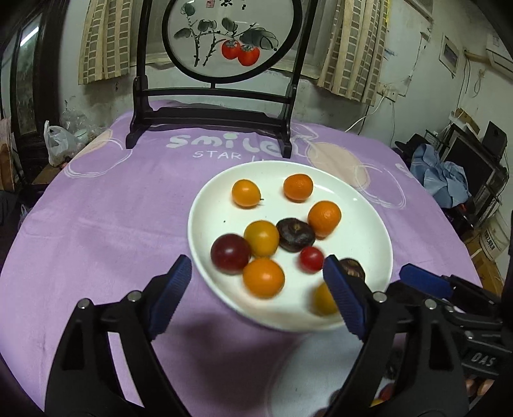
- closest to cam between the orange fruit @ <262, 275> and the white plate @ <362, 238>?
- the orange fruit
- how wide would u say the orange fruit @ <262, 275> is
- roughly 3.5 centimetres
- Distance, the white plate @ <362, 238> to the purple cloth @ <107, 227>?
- roughly 34.2 centimetres
